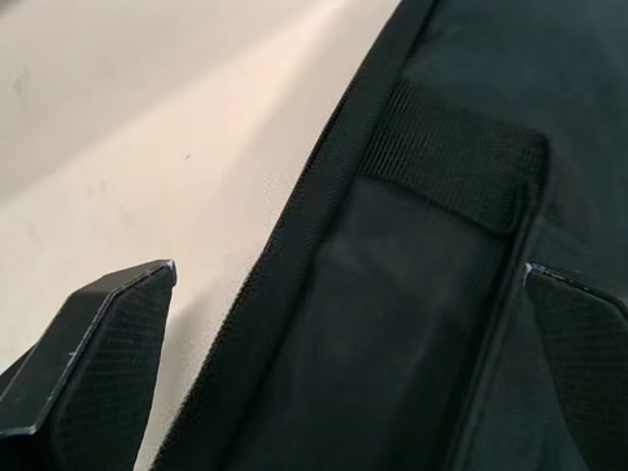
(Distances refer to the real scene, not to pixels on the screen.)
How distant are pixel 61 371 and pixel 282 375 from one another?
0.052 m

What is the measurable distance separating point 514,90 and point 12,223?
0.470 feet

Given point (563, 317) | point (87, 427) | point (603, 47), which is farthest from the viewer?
point (603, 47)

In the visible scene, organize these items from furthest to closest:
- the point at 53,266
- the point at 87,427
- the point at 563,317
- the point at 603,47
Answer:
the point at 603,47 > the point at 53,266 > the point at 563,317 > the point at 87,427

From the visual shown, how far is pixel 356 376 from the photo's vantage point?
10.8 cm

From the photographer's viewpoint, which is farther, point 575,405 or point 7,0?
point 7,0

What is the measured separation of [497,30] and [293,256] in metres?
0.106

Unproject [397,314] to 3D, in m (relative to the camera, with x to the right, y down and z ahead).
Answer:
(0.019, 0.018, 0.116)

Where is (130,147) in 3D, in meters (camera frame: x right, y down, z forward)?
(-0.051, -0.024, 0.140)

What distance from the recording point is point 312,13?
0.177 meters

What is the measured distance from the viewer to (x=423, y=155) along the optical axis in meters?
0.134

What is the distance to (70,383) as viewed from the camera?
0.061 meters

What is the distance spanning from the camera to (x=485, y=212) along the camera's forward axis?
13.0 cm

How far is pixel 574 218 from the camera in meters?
0.136

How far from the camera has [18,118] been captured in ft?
0.450

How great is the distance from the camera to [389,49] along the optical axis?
0.149 m

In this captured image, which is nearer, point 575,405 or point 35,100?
point 575,405

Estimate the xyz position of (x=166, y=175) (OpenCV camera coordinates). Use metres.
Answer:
(-0.040, -0.016, 0.139)

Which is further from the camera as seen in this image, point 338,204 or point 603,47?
point 603,47

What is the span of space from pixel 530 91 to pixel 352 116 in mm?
59

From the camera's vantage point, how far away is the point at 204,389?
0.325ft
